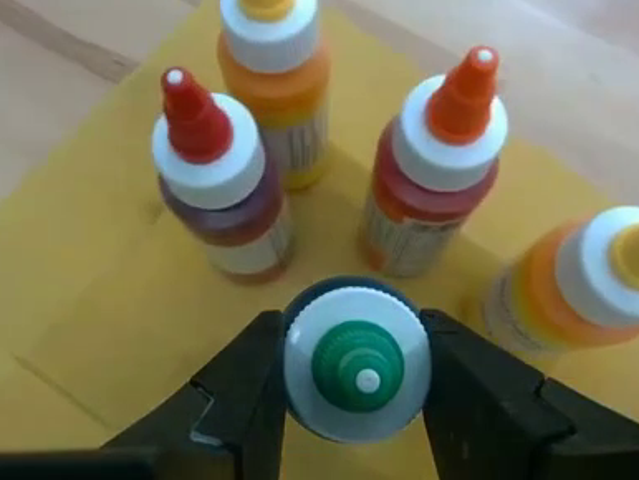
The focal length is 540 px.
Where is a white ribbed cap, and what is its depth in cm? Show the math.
Pixel: (270, 45)
Edges: (224, 27), (316, 14)
Size in the image = √((316 − 224)² + (27 − 14)²) = 93 px
True size ≈ 2.5 cm
Distance from the camera = focal length × true size / size in the image = 540 × 2.5 / 93 = 14.5 cm
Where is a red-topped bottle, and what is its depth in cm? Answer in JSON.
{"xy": [442, 136], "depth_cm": 12.9}
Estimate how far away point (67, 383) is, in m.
0.21
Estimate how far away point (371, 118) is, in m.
0.24
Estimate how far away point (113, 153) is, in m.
0.24
